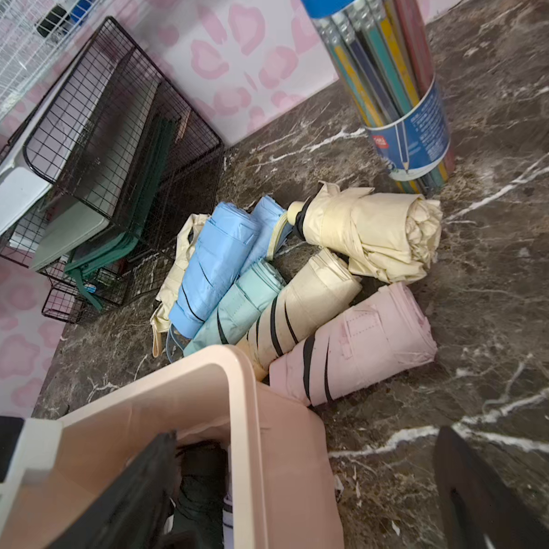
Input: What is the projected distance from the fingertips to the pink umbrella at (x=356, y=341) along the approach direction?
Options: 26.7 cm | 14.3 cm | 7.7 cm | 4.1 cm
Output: 14.3 cm
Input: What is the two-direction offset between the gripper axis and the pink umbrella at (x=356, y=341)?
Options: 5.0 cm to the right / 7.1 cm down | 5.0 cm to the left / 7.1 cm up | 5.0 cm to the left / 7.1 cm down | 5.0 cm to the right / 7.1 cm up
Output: 5.0 cm to the right / 7.1 cm down
